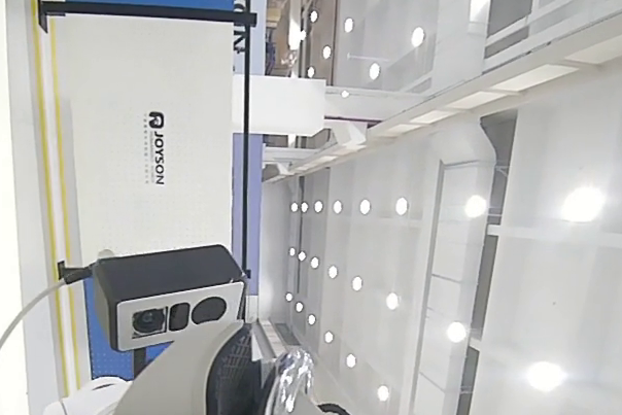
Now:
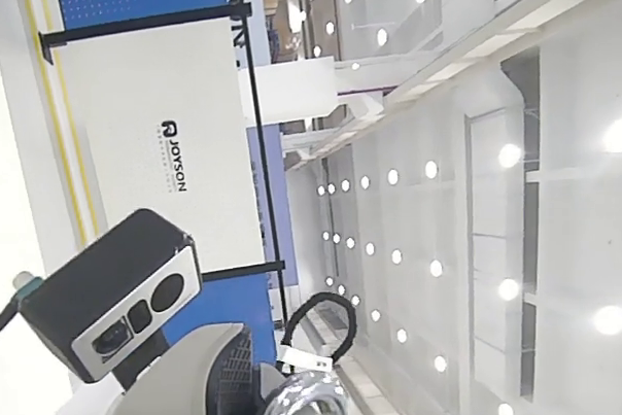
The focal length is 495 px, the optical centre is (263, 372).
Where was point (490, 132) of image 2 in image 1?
[461, 181]
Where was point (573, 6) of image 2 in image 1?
[555, 77]
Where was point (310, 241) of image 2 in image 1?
[276, 254]
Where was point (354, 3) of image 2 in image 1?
[353, 33]
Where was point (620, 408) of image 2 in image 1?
out of view
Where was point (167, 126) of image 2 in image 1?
[154, 117]
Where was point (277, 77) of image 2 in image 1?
[269, 90]
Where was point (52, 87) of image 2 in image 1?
[42, 54]
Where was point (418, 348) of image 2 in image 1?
[364, 375]
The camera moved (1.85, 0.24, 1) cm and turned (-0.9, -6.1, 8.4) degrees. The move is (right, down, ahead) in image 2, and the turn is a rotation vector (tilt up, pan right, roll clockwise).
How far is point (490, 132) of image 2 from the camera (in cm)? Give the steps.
Match in image 1: (461, 181)
Lens distortion: small
Corrected for the turn = (461, 181) rotated by (0.9, 6.1, -8.4) degrees = (493, 130)
Parallax in x = 493 - 490 = 3 px, too small to triangulate
Estimated depth ≈ 681.8 cm
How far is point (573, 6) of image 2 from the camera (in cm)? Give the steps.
Match in image 1: (555, 77)
Lens distortion: too large to triangulate
Estimated depth ≈ 550.4 cm
